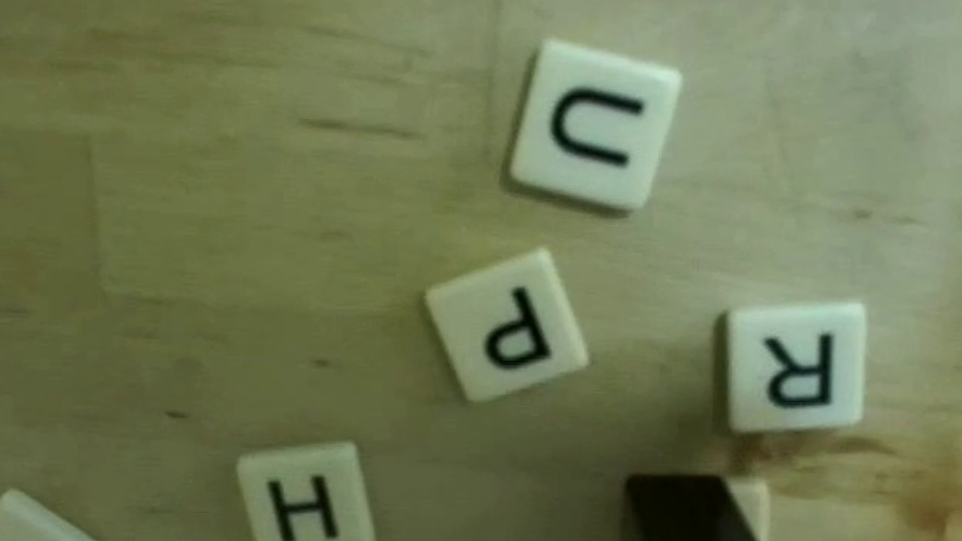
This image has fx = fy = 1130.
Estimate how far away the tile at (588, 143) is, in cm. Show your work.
Real size ~ 1.9 cm
Edge pixels: (574, 198), (613, 54)
Size in pixels = sqrt((613 - 574)**2 + (198 - 54)**2) = 149 px
Depth = focal length * real size / size in pixels = 1130 * 1.9 / 149 = 14.4 cm
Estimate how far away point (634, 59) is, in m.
0.15
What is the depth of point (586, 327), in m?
0.16
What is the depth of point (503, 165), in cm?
15.6
